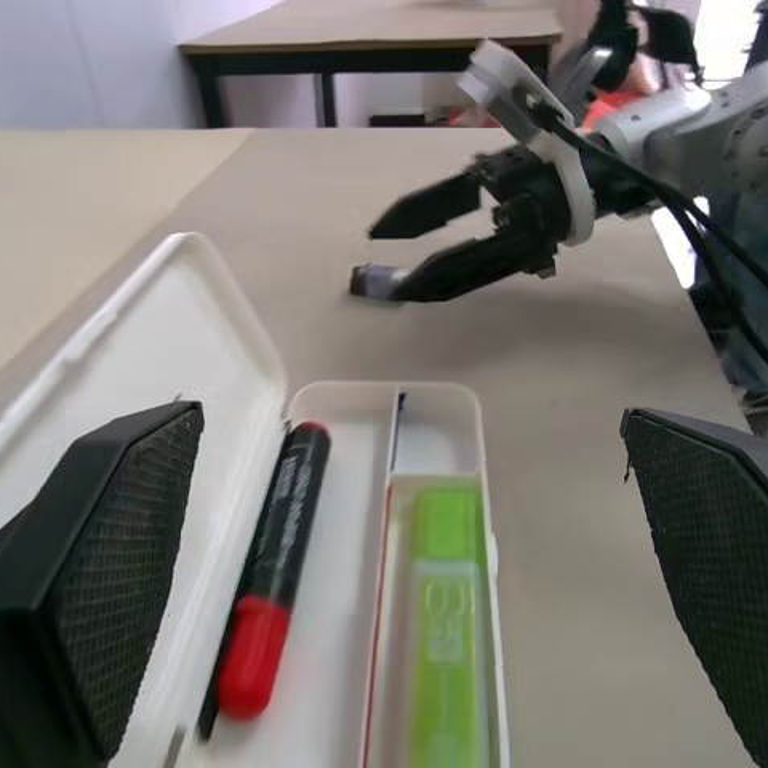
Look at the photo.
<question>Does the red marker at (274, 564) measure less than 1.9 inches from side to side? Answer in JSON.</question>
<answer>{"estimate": true}</answer>
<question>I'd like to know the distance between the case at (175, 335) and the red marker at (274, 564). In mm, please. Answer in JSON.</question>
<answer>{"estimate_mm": 91}</answer>
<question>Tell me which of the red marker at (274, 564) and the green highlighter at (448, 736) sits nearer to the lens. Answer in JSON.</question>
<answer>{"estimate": "green highlighter"}</answer>
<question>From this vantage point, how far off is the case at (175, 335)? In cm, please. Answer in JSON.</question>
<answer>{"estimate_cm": 23.3}</answer>
